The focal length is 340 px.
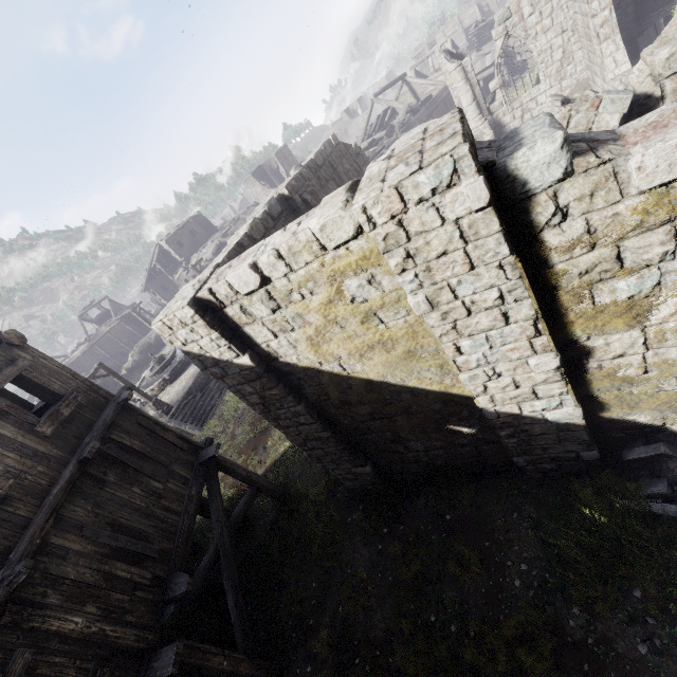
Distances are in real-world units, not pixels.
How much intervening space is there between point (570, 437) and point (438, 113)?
33.8 m

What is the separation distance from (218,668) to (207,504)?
538cm

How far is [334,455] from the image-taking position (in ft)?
27.5

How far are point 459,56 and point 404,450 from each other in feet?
68.2

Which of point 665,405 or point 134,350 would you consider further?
point 134,350

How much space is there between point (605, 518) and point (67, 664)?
860 cm

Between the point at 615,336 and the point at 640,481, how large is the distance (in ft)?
9.54

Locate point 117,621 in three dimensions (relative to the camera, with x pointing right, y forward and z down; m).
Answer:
(-3.92, 6.02, 5.03)

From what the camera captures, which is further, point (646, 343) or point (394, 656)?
point (394, 656)

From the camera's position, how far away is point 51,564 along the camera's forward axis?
5.73 metres

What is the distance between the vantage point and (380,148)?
28125mm

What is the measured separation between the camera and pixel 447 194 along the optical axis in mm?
3447

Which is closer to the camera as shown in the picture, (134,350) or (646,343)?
(646,343)

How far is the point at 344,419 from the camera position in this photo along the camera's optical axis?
7.56 metres

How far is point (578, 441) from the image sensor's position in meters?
5.77

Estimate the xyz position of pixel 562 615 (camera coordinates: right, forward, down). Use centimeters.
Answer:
(350, 530, 433)

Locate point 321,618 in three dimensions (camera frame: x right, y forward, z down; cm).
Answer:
(-43, 827, 683)

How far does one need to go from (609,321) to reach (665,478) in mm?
3030

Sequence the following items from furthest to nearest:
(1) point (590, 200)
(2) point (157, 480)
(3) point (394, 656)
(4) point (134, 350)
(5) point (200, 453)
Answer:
(4) point (134, 350)
(5) point (200, 453)
(2) point (157, 480)
(3) point (394, 656)
(1) point (590, 200)

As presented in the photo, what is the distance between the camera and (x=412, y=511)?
28.3ft

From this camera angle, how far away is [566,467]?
636 cm

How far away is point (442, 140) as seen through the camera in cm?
344

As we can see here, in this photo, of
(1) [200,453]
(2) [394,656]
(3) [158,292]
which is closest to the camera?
(2) [394,656]
